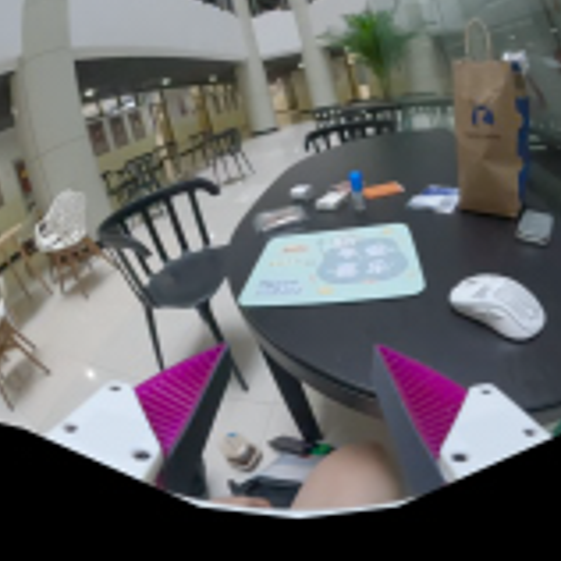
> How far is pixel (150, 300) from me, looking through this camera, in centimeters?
That's 112.6cm.
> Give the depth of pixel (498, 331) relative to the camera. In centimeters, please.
Estimated at 27.3cm.
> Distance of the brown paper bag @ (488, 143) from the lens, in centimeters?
About 40.0cm from the camera.
